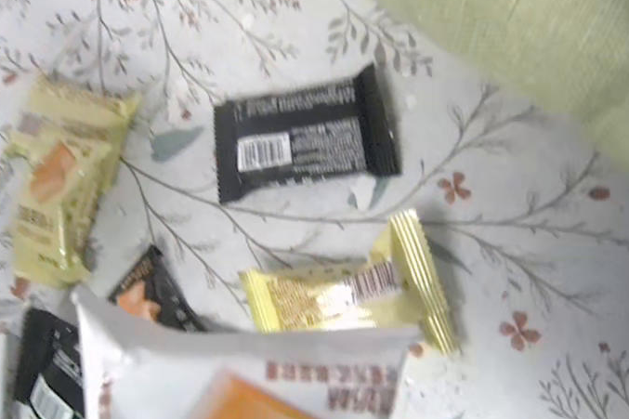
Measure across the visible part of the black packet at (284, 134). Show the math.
True size ≈ 8.6 cm
Edge pixels: (215, 146), (388, 118)
Size in the image = √((388 - 215)² + (146 - 118)²) = 175 px
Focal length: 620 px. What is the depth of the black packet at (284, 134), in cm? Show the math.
Depth = focal length · true size / size in the image = 620 · 8.6 / 175 = 30.5 cm
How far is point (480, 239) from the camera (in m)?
0.276
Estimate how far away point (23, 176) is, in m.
0.371
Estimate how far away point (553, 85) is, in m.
0.225
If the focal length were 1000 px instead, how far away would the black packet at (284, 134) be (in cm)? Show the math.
Depth = focal length · true size / size in the image = 1000 · 8.6 / 175 = 49.1 cm
